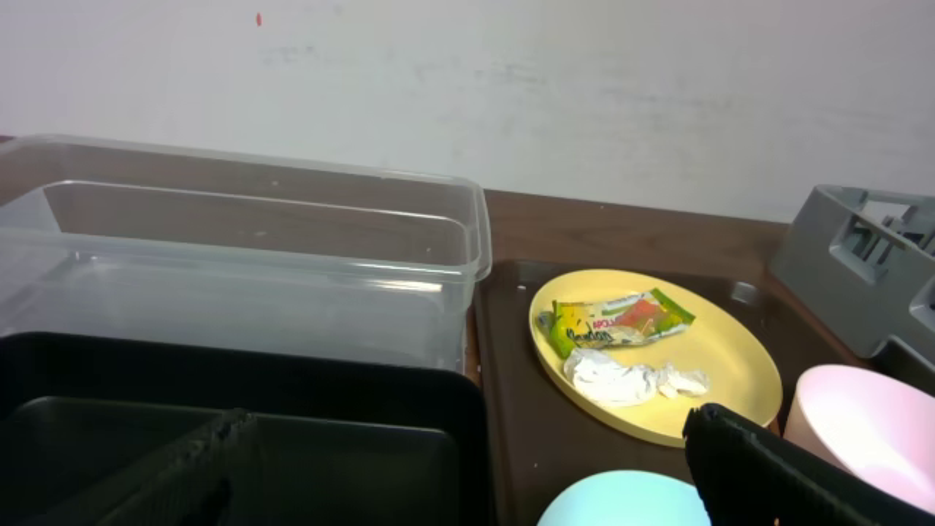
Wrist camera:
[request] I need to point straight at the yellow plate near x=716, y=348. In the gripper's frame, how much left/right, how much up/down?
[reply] 20 centimetres to the right, 16 centimetres down
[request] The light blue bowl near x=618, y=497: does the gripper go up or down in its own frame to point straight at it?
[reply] down
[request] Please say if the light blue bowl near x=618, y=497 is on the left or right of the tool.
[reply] right
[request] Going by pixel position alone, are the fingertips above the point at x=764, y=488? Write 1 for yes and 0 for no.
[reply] 1
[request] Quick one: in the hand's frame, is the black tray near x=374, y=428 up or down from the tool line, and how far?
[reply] 14 centimetres down
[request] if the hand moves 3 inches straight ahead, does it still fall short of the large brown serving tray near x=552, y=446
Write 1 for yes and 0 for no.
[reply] 1
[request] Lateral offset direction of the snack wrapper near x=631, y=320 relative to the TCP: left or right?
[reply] right
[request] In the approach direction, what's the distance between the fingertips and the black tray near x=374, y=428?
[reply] 14 centimetres
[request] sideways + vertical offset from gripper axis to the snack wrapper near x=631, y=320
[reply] 13 centimetres to the right, 14 centimetres down
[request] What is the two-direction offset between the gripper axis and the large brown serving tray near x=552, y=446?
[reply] 5 centimetres to the right, 15 centimetres down
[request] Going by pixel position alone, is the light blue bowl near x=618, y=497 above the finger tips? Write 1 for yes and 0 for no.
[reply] 0
